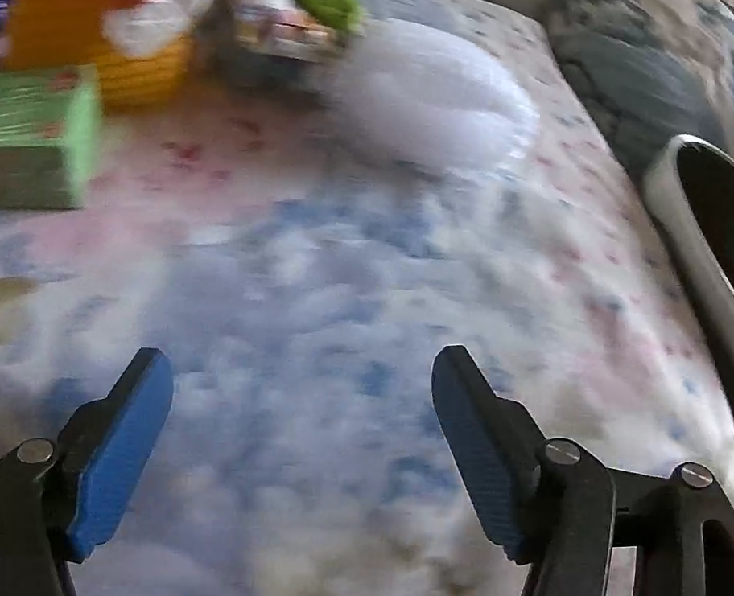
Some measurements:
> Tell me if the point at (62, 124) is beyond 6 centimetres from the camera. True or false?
True
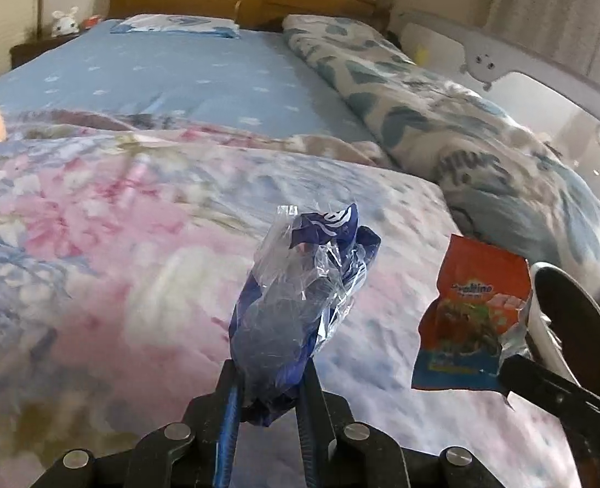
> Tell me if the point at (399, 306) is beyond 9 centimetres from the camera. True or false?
True
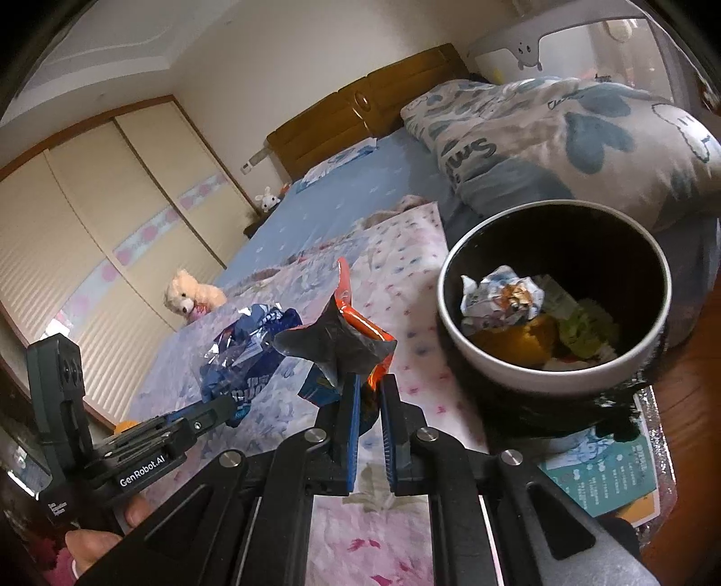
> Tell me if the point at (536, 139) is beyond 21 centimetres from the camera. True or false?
True
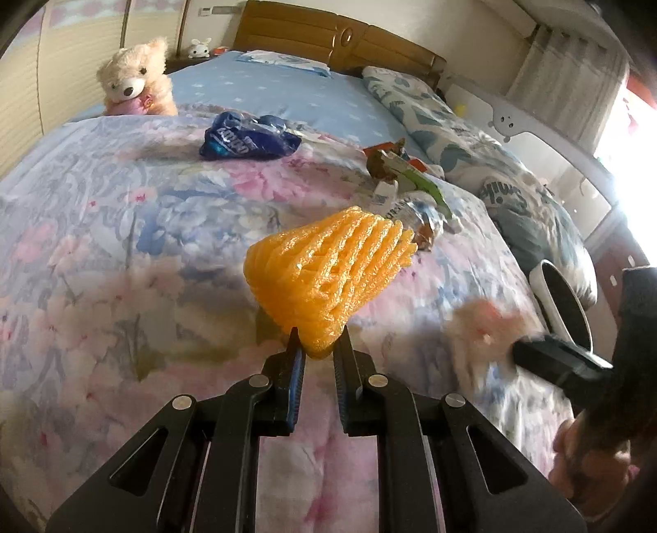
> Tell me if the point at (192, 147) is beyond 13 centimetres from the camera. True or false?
True
